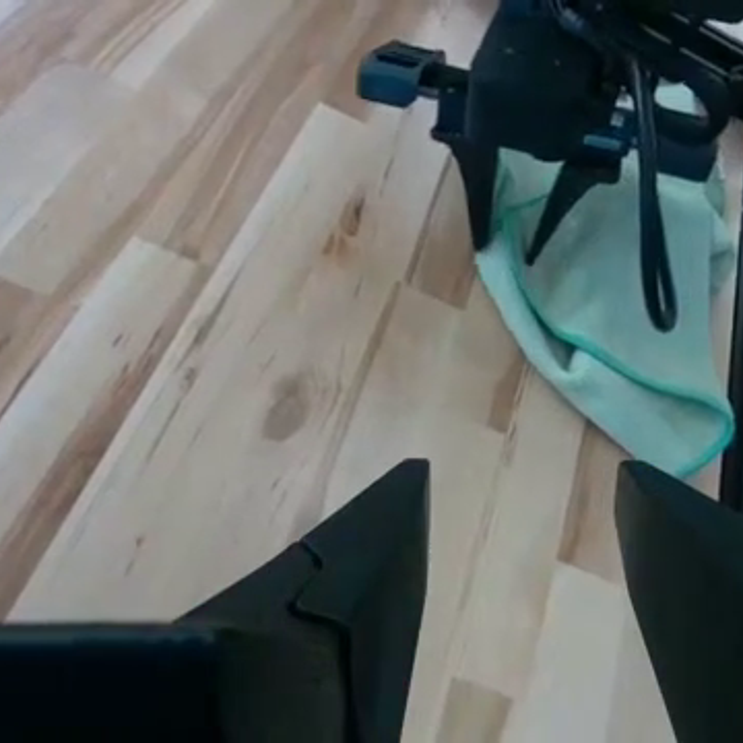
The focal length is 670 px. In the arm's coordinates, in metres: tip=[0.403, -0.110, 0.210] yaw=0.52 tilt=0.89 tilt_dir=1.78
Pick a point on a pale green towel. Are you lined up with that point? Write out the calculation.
Pale green towel: at (630, 372)
Spot straight below the gripper: (323, 642)
Gap right in the picture ≈ 0.156 m
Gap up in the picture ≈ 0.147 m
Picture right, in the arm's axes = (cos(yaw), sin(yaw)) = (cos(0.52), sin(0.52)) = (0.868, 0.497)
Picture up, in the arm's axes = (-sin(yaw), cos(yaw)) = (-0.497, 0.868)
Move = gap right × picture right + gap up × picture up = 0.156 × (0.868, 0.497) + 0.147 × (-0.497, 0.868) = (0.062, 0.205) m
Target = tip + move = (0.403, -0.110) + (0.062, 0.205) = (0.465, 0.095) m
Length of the move = √(0.062² + 0.205²) = 0.214 m
Lined up (within 0.02 m)? 0.214 ≥ 0.02, so no
